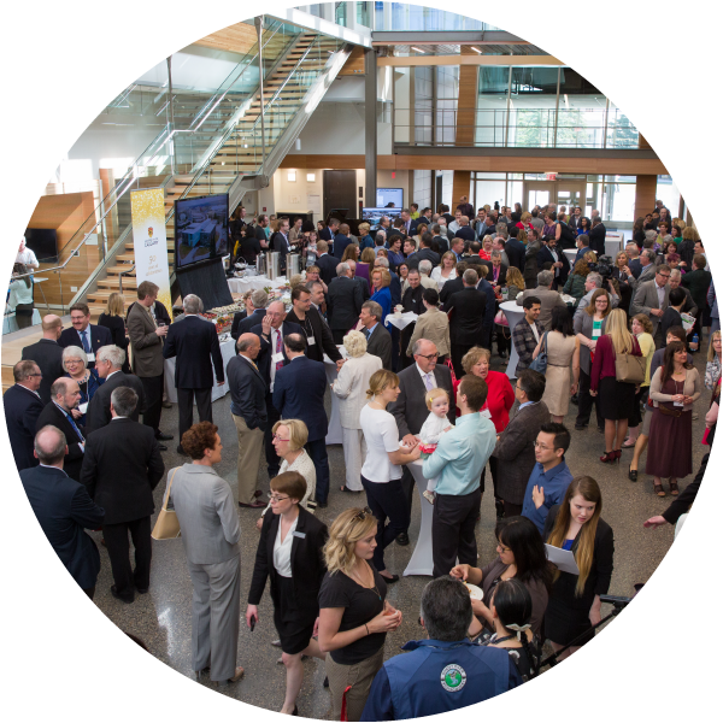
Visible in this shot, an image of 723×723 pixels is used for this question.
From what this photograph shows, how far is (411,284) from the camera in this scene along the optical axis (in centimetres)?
876

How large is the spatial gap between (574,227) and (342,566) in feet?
49.2

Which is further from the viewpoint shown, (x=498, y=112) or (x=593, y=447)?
(x=498, y=112)

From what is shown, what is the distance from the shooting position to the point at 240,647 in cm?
422

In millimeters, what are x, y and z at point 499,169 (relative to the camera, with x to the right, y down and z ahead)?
(3755, -5231, 19734)

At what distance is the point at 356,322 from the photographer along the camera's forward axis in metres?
8.78

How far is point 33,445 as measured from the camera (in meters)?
5.18

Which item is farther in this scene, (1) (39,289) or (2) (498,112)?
(2) (498,112)

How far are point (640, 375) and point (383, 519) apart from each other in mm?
3002

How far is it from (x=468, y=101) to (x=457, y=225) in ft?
24.2

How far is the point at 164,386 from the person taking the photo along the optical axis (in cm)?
836

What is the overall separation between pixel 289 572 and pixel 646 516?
3.46m

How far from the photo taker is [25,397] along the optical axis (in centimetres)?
500

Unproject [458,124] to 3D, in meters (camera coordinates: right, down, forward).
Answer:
(2.76, -6.73, 20.61)

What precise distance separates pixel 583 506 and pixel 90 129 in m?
11.2

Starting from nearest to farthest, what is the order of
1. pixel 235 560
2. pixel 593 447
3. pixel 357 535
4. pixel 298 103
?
pixel 357 535, pixel 235 560, pixel 593 447, pixel 298 103

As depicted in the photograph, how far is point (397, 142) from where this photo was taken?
20.9 metres

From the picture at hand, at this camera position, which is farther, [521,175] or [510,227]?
[521,175]

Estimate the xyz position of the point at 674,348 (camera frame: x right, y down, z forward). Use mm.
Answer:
(2493, -101, 5781)

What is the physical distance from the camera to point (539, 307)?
24.0 feet

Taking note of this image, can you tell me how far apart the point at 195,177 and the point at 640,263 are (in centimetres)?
737

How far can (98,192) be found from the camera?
10914 millimetres

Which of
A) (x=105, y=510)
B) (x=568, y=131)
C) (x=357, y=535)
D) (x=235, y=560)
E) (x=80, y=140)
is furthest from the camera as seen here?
(x=568, y=131)
